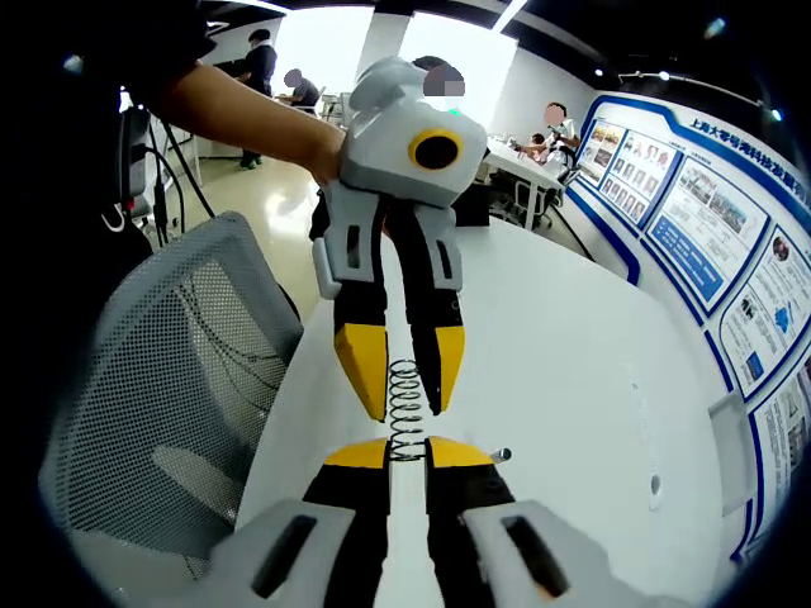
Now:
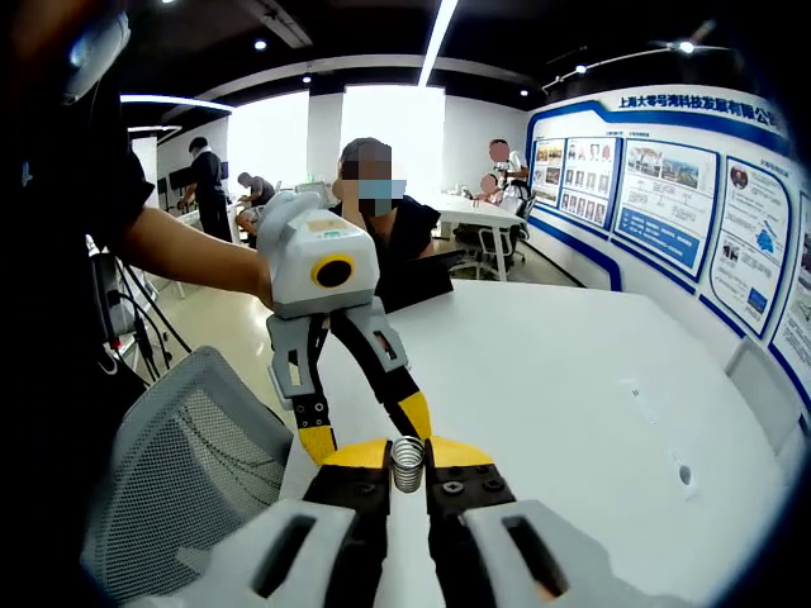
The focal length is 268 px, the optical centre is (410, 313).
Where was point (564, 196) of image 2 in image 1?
[608, 181]
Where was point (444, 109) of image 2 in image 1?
[512, 59]
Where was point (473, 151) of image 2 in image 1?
[530, 106]
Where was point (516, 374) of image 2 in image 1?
[539, 326]
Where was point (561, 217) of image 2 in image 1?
[599, 199]
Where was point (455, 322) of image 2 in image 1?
[489, 257]
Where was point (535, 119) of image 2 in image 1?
[602, 100]
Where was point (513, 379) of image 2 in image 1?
[536, 330]
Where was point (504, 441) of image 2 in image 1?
[519, 388]
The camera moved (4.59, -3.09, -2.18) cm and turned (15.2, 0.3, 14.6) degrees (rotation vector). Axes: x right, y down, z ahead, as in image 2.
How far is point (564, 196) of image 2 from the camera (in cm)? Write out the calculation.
In image 1: (608, 181)
Lens distortion: too large to triangulate
Estimated depth ≈ 293.4 cm
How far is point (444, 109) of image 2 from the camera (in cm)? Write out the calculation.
In image 1: (512, 59)
Lens distortion: too large to triangulate
Estimated depth ≈ 340.4 cm
